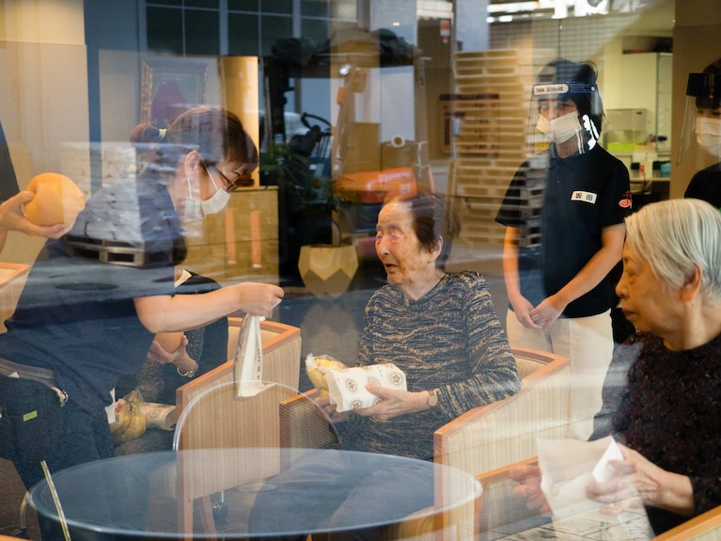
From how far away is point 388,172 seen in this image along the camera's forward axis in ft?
26.3

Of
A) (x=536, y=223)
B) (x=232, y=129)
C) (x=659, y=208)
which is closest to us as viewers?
(x=659, y=208)

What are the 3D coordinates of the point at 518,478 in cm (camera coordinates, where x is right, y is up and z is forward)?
(31, -41, 185)

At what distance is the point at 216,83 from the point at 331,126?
1162mm

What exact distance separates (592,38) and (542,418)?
21.5 ft

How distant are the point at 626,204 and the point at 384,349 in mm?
1201

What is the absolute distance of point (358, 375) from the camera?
233cm

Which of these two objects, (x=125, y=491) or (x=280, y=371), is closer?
(x=125, y=491)

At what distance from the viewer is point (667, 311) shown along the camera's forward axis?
1.77 m

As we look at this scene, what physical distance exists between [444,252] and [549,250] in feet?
3.78

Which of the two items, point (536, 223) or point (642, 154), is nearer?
point (536, 223)

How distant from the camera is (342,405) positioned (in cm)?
230

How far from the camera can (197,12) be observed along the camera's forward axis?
6717 millimetres

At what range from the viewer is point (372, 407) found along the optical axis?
7.58 feet

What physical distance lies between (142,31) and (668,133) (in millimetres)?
3982

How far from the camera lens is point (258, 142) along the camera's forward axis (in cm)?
719

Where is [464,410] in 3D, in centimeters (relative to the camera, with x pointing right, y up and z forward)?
(25, -33, 222)

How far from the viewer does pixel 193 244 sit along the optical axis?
19.8ft

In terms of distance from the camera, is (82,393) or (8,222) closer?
(82,393)

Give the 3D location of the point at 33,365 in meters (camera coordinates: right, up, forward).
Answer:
(-0.80, -0.23, 2.28)

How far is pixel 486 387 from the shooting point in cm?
228

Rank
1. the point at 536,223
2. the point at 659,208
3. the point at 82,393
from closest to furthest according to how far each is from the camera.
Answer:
the point at 659,208, the point at 82,393, the point at 536,223

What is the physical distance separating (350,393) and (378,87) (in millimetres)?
6125
